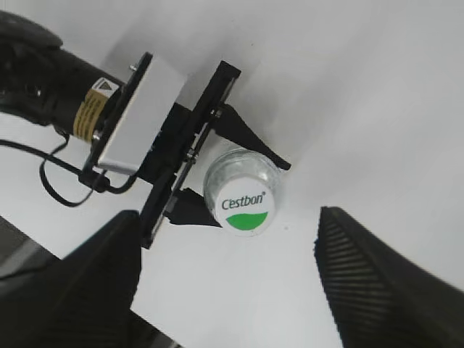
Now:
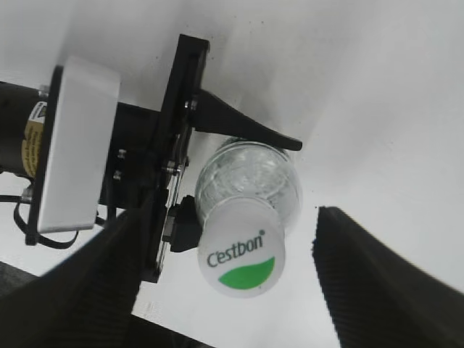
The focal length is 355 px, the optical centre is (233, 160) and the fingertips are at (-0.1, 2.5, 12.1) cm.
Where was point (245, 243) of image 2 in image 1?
[251, 198]
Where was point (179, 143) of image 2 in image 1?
[199, 139]
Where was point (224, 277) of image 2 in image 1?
[230, 218]
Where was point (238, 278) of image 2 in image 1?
[239, 221]
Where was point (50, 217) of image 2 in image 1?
[112, 154]
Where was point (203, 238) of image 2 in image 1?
[222, 188]
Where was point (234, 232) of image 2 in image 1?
[245, 188]
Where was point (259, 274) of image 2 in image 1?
[254, 222]
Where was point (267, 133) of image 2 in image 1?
[266, 148]
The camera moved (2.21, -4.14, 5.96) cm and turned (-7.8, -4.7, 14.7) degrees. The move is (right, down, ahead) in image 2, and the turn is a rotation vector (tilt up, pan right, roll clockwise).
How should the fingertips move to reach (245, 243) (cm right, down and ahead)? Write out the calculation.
Match in image 1: (251, 198)
Lens distortion: small
Without the rotation = (251, 198) rotated by (7.8, 4.7, -14.7) degrees = (283, 141)
Parallax in y = 141 − 243 = -102 px
Pixels from centre = 141 − 160 = -19 px
Depth = (focal length × move down − pixels from centre × move ahead) / parallax = (355 × (-4.14) − (-19) × 5.96) / (-102) = (-1469.7 − (-113.24)) / (-102) = -1356.46 / (-102) = 13.3 cm
Right of the camera = (x − centre x) × depth / focal length = (245 − 233) × 13.3 / 355 = 0.4 cm
Down from the camera = (y − centre y) × depth / focal length = (243 − 160) × 13.3 / 355 = 3.1 cm
From the fingertips = (right, down, depth) − fingertips = (0.4, 3.1, 13.3) − (-0.1, 2.5, 12.1) = (0.5, 0.6, 1.2) cm
Between the fingers? maybe
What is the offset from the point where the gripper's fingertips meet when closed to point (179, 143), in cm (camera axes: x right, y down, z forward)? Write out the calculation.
Match in image 1: (199, 139)
Lens distortion: small
Without the rotation = (199, 139) rotated by (7.8, 4.7, -14.7) degrees = (217, 96)
Parallax in y = 96 − 143 = -47 px
Pixels from centre = 96 − 160 = -64 px
Depth = (focal length × move down − pixels from centre × move ahead) / parallax = (355 × (-4.14) − (-64) × 5.96) / (-47) = (-1469.7 − (-381.44)) / (-47) = -1088.26 / (-47) = 23.2 cm
Right of the camera = (x − centre x) × depth / focal length = (179 − 233) × 23.2 / 355 = -3.5 cm
Down from the camera = (y − centre y) × depth / focal length = (143 − 160) × 23.2 / 355 = -1.1 cm
From the fingertips = (right, down, depth) − fingertips = (-3.5, -1.1, 23.2) − (-0.1, 2.5, 12.1) = (-3.4, -3.6, 11.1) cm
Between the fingers? no
